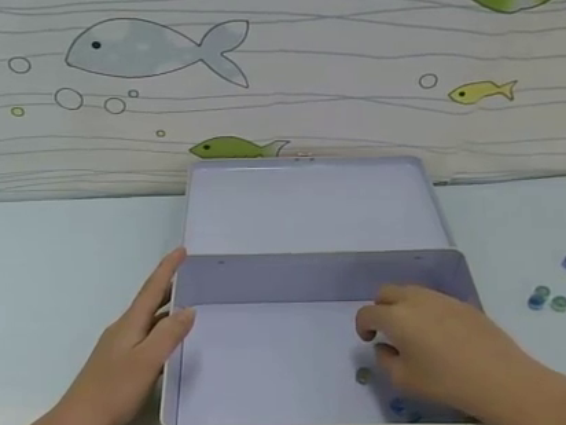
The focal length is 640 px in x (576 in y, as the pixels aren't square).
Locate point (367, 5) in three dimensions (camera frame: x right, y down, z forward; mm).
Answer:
(72, -200, 586)

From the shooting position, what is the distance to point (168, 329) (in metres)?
0.461

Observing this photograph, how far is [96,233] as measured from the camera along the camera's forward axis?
0.682m

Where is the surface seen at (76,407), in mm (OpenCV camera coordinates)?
(-140, 147, 420)

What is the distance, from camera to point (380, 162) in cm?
70.1

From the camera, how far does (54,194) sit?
0.707m

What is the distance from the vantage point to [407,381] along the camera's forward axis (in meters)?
0.442

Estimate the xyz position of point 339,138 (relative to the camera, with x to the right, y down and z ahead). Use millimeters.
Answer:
(58, -85, 683)

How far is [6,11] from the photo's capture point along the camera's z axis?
54.0cm

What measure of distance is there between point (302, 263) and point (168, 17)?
0.268 meters

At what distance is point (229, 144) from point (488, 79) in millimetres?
262

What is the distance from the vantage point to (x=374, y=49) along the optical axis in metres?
0.615

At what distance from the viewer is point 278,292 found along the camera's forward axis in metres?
0.562

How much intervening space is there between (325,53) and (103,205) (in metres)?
0.305

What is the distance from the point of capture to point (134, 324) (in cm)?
47.4
